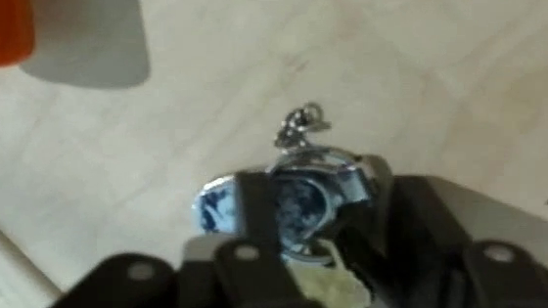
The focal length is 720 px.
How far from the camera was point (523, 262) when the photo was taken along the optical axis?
0.13 m

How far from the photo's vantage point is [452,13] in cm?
16.1

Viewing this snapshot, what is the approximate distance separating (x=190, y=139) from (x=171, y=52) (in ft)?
0.07

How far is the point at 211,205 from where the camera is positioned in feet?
0.58

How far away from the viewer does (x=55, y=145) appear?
0.583 feet

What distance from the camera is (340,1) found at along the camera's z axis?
161mm

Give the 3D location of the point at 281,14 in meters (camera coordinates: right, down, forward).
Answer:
(0.001, -0.032, 0.163)

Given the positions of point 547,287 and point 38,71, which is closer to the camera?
point 547,287

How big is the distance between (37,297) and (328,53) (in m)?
0.10

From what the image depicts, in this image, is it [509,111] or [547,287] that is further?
[509,111]

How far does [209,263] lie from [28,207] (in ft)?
0.24

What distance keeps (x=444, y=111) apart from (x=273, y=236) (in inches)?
2.18

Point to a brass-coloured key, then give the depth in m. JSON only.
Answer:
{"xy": [332, 285], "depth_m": 0.169}

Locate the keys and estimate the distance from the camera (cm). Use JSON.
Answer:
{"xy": [305, 203], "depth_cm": 16.8}

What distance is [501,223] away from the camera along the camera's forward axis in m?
0.18

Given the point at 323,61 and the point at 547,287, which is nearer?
the point at 547,287

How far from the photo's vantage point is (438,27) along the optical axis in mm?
162

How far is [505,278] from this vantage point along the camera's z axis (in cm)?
12.4

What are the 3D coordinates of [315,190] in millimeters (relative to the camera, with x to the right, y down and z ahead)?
(9, 8, 168)

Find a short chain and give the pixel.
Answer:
(300, 127)
